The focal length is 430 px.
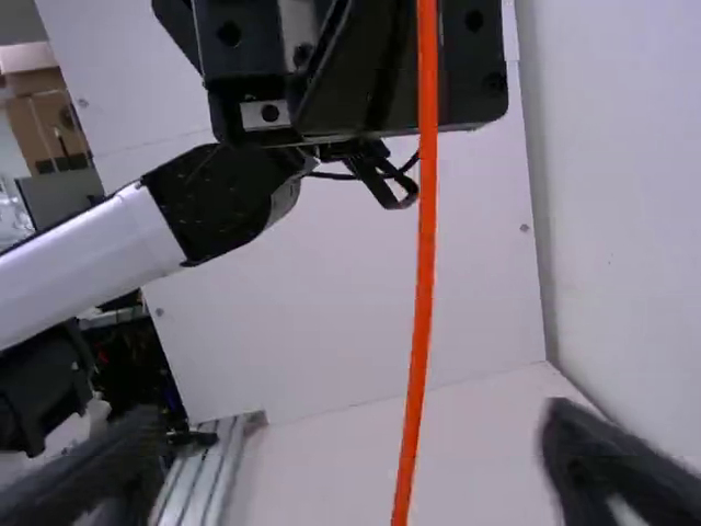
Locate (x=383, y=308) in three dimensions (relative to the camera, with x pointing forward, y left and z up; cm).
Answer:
(85.6, -6.4, -8.0)

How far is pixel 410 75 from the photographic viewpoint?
11.0 centimetres

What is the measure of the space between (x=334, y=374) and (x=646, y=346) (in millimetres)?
548

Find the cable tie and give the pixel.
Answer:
(422, 275)

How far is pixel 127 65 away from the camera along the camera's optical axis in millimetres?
701

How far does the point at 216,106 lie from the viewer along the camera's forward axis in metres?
0.140

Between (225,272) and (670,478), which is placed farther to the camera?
(225,272)

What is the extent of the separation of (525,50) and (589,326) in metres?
0.509

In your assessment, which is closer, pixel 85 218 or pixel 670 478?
pixel 670 478

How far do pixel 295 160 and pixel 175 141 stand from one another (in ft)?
1.943

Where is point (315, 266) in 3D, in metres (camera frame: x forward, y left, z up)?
(0.821, 0.068, 0.002)

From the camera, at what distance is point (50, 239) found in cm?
25.7

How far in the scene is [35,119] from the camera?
221.0 cm

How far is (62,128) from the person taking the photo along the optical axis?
222.5cm

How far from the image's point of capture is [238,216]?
231 millimetres

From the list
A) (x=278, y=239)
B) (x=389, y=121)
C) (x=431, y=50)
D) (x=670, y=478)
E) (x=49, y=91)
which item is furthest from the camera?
(x=49, y=91)

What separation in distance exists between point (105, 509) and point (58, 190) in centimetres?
173.6

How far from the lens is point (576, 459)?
0.081 meters
